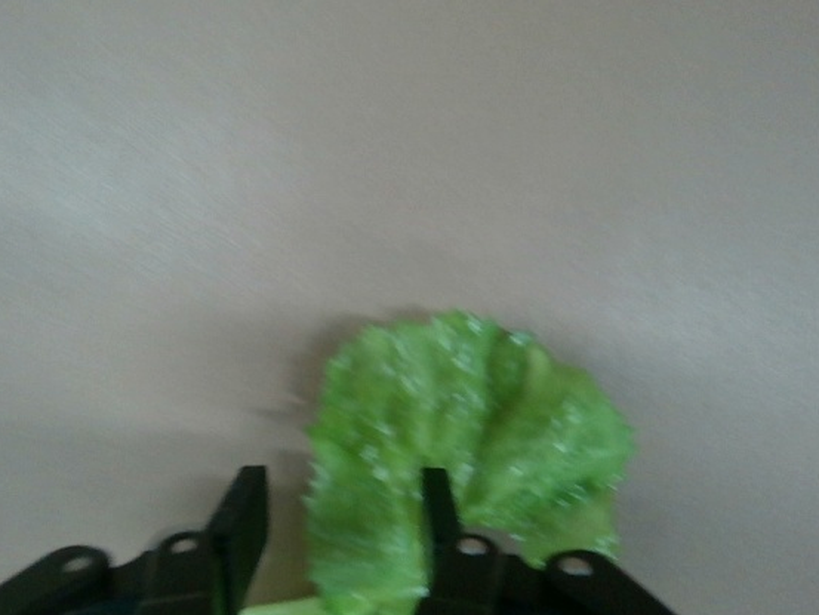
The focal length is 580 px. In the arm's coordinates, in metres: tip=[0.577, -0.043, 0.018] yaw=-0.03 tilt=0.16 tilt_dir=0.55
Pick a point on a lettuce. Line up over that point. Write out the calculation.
Lettuce: pixel (459, 393)
Going straight down, the gripper lands at: (339, 508)
Error right in the image ≈ 0.038 m
Error up in the image ≈ 0.033 m
Image right, in the arm's axes = (cos(yaw), sin(yaw)) = (cos(-0.03), sin(-0.03)) = (1.000, -0.030)
Image up, in the arm's axes = (-sin(yaw), cos(yaw)) = (0.030, 1.000)
Move = error right × image right + error up × image up = 0.038 × (1.000, -0.030) + 0.033 × (0.030, 1.000) = (0.039, 0.032) m
Goal = tip + move = (0.577, -0.043) + (0.039, 0.032) = (0.616, -0.011) m
Distance to move = √(0.039² + 0.032²) = 0.050 m
Lined up to begin with (within 0.02 m)? 0.050 ≥ 0.02, so no
